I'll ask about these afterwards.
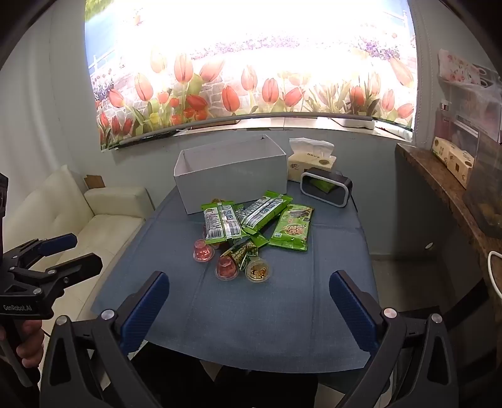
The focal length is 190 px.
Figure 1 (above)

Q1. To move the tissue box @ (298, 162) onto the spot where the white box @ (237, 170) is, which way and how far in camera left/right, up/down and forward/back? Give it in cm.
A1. left by 17.2cm, then down by 4.5cm, then back by 6.6cm

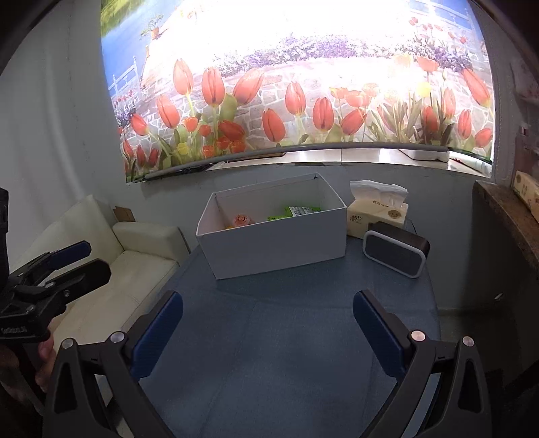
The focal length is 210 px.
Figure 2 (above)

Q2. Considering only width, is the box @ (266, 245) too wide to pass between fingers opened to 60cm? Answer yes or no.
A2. no

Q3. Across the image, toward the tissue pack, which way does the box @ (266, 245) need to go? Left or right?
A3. right

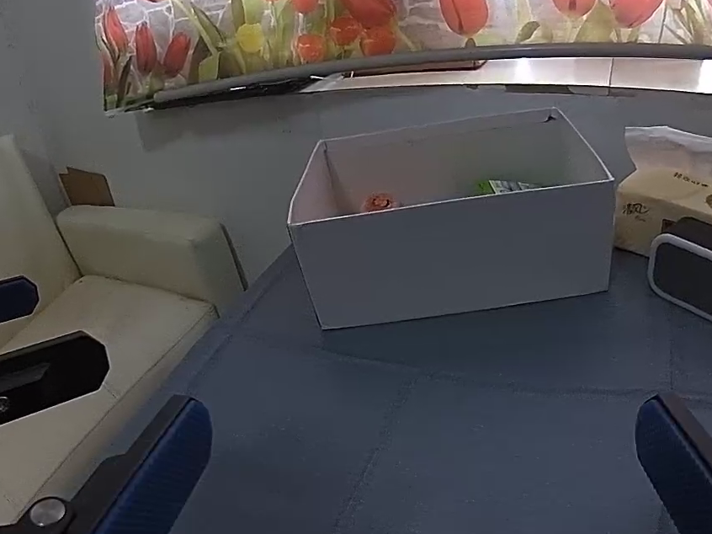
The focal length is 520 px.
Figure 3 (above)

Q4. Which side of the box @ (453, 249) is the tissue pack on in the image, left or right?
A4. right

